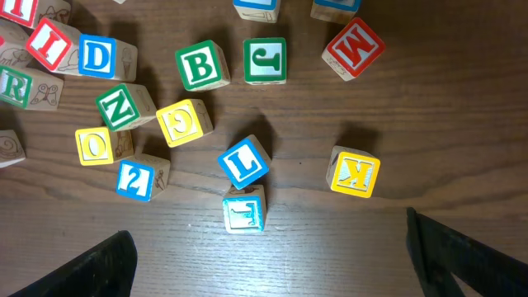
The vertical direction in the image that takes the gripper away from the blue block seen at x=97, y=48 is down.
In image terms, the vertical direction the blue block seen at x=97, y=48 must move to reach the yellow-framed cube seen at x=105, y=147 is down.
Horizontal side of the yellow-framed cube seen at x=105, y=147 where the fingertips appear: right
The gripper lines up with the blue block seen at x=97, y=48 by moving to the left.
